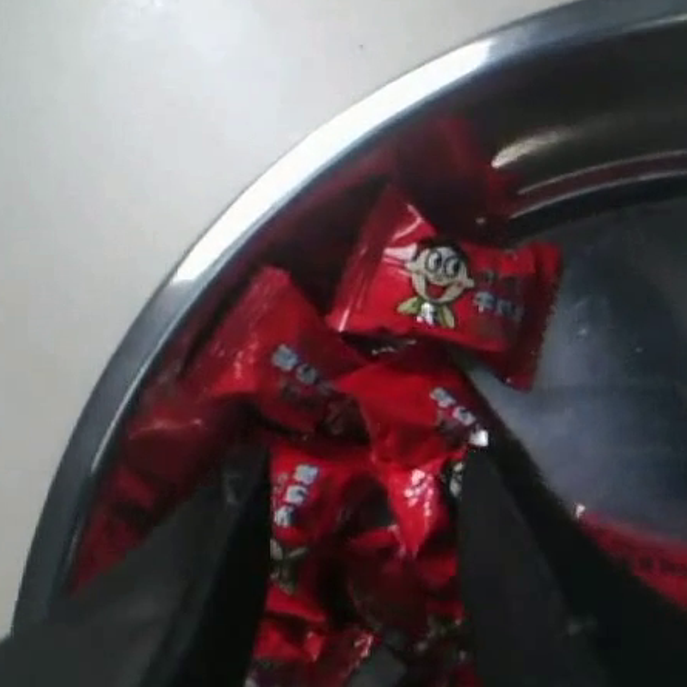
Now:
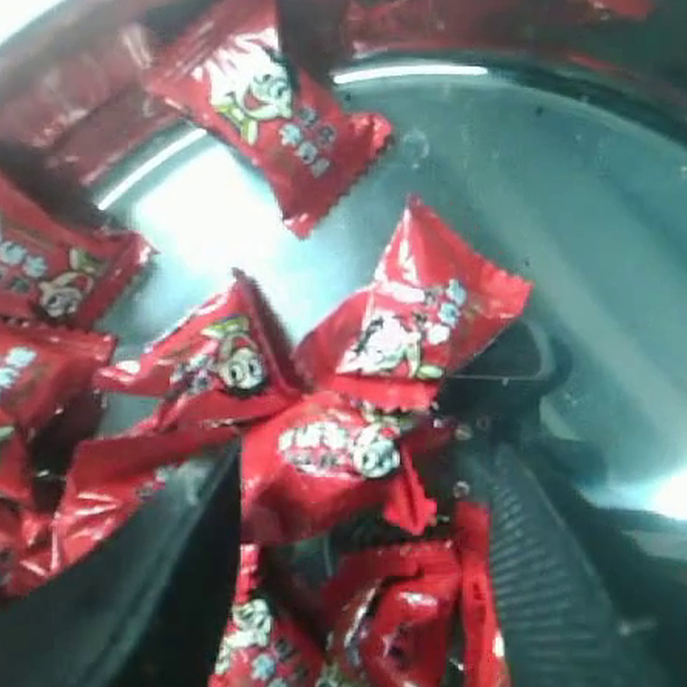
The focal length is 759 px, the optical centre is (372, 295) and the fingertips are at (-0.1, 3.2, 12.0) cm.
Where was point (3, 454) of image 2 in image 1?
[301, 575]
